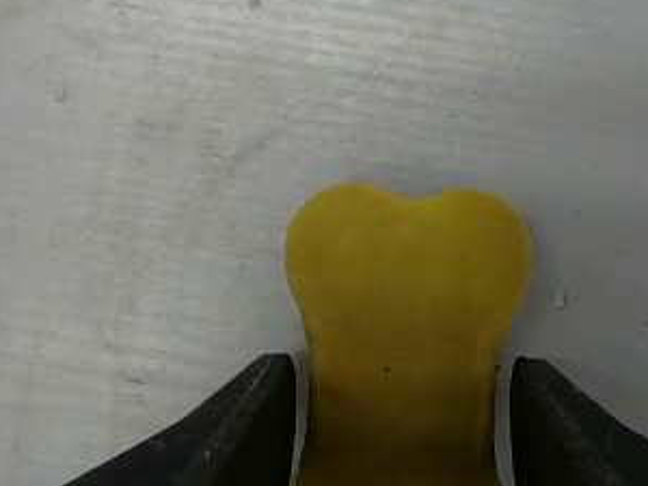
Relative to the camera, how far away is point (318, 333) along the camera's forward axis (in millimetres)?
140

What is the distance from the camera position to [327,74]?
15.5 centimetres

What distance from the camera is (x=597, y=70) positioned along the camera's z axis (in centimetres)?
14.9

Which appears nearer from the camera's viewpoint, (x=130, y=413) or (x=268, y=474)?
(x=268, y=474)

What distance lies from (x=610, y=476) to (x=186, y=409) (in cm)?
9.6

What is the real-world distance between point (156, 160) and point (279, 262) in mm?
29

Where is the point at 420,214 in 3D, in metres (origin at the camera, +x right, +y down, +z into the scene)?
(0.016, -0.005, 0.139)

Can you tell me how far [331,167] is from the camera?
0.514 feet

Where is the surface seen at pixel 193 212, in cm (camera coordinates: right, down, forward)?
(-2.4, -0.6, 16.1)

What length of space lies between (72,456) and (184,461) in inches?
3.15

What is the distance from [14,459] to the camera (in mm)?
169

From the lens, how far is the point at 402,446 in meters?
0.140

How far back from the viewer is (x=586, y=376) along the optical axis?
6.04 inches

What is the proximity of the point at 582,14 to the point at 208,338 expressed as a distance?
9.1cm

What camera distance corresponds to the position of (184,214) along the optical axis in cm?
16.1

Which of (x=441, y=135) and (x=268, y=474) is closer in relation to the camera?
(x=268, y=474)

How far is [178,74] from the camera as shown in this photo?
159 millimetres

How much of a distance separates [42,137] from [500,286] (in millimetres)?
89

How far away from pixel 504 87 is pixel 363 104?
2.6 centimetres

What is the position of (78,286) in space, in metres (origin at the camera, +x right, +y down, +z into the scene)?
(-0.046, 0.008, 0.165)

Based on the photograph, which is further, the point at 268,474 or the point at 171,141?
the point at 171,141
